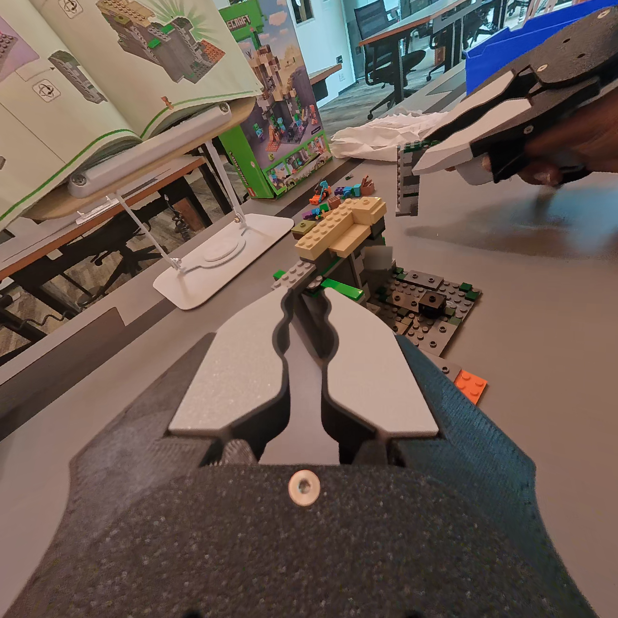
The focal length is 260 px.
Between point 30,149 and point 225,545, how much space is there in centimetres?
37.3

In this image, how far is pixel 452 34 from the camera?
110.25 inches

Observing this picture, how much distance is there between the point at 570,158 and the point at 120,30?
457 millimetres

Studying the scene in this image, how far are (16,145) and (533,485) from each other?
1.536 ft

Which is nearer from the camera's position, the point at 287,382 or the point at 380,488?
the point at 380,488

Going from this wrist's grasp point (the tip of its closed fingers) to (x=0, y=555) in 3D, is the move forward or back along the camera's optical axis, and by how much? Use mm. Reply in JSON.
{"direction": "forward", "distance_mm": 58}

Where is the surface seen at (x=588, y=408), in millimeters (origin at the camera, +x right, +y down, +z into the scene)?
(160, 57, 149)

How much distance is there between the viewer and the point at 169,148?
1.026 ft

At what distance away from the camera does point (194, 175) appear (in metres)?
3.944

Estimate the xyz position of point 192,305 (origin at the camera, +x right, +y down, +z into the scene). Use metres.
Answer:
(-0.158, -0.004, 0.351)

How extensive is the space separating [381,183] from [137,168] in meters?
0.348

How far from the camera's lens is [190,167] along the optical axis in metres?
1.433

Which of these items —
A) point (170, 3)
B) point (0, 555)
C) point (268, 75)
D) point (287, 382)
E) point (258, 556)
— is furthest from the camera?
point (268, 75)

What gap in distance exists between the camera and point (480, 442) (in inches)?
2.41

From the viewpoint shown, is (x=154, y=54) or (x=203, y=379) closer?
(x=203, y=379)

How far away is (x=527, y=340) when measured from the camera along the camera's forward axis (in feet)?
0.609

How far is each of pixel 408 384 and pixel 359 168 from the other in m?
0.527

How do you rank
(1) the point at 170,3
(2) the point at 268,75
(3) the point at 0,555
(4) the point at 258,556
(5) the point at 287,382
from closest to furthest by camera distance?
(4) the point at 258,556, (5) the point at 287,382, (3) the point at 0,555, (1) the point at 170,3, (2) the point at 268,75

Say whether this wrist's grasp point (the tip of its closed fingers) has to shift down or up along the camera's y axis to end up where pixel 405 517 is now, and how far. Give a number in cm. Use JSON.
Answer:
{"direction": "down", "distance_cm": 4.6}

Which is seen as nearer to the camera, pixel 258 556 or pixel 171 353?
pixel 258 556

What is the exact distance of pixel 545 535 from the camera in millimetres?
47

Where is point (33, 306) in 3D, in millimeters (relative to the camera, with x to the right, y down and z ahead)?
(-2773, -21, 2608)

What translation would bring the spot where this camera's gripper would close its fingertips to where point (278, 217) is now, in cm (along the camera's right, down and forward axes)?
(-5.2, -15.2, 31.6)

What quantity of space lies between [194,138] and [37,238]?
5.247 feet

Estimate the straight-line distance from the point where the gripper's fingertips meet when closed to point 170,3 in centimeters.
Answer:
41.9

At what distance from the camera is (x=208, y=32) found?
32.7 cm

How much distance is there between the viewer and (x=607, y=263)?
0.674 feet
